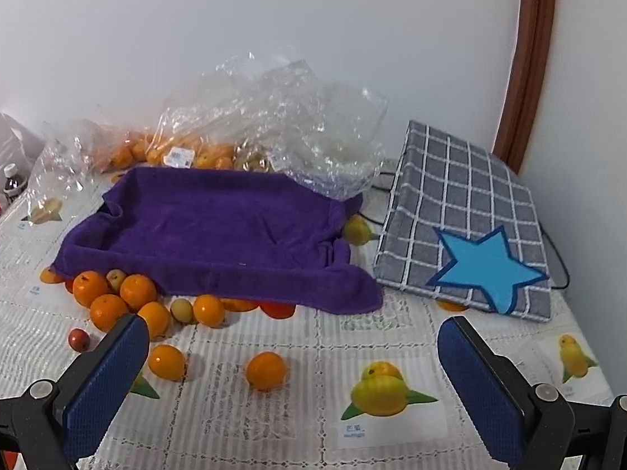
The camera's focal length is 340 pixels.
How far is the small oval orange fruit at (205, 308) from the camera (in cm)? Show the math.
Actual size ≈ 3.4 cm
Edge pixels: (193, 302), (224, 318)
Size in the image = √((224 - 193)² + (318 - 302)²) = 35 px
Depth = focal length × actual size / size in the image = 340 × 3.4 / 35 = 33.0 cm
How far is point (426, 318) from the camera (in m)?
0.344
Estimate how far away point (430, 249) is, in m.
0.410
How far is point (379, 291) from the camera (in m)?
0.363
